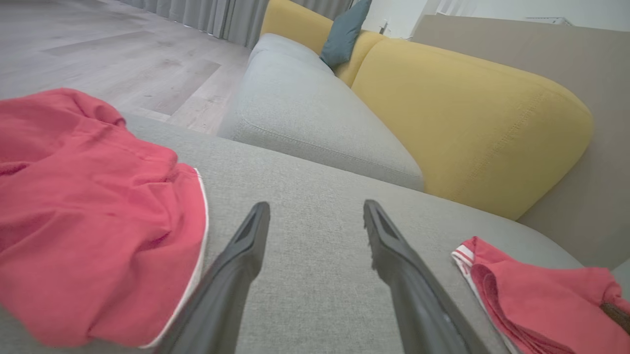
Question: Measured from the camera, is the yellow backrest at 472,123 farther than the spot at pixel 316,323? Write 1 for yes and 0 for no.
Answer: 1

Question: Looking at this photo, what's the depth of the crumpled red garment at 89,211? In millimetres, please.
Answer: 124 millimetres

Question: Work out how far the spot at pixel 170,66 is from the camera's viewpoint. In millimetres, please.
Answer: 1565 millimetres

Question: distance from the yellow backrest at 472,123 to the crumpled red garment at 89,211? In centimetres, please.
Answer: 76.3 centimetres

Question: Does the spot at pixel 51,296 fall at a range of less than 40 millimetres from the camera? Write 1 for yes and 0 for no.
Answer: 0

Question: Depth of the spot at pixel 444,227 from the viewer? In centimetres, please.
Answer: 35.4 centimetres

